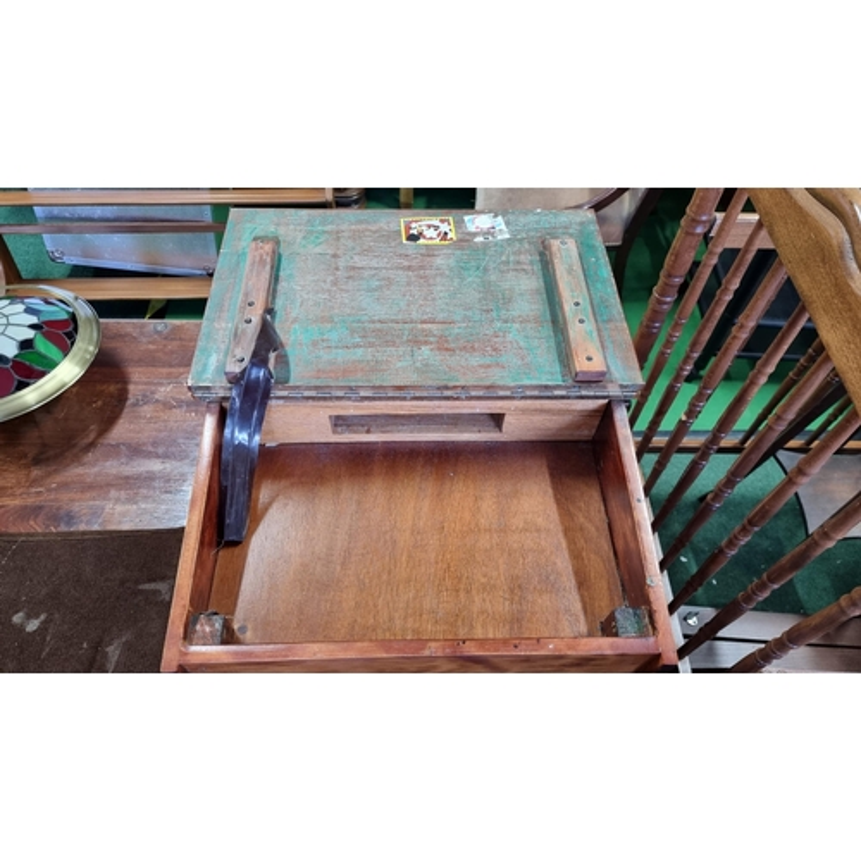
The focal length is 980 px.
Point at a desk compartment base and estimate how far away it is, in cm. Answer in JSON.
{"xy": [426, 558], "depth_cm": 125.7}
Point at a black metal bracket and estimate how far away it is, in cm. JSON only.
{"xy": [245, 436], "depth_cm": 123.2}
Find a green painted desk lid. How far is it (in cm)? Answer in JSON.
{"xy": [417, 305], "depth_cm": 133.2}
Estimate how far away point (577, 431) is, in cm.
134.0
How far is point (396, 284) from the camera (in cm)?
135.8
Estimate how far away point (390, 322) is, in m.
1.308
